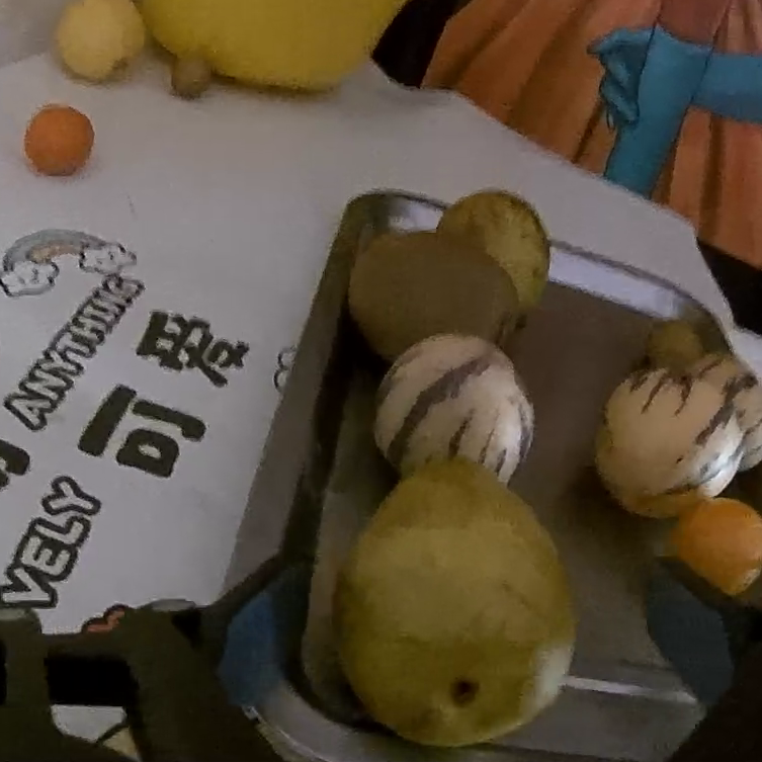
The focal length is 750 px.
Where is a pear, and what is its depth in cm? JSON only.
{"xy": [454, 620], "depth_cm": 13.9}
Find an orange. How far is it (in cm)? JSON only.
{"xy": [61, 136], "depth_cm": 27.7}
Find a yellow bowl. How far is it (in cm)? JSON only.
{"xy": [279, 21], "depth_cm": 40.6}
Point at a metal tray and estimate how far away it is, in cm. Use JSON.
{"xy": [622, 711], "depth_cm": 19.2}
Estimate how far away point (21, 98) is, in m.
0.326
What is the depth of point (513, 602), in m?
0.142
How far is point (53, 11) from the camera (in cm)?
36.8
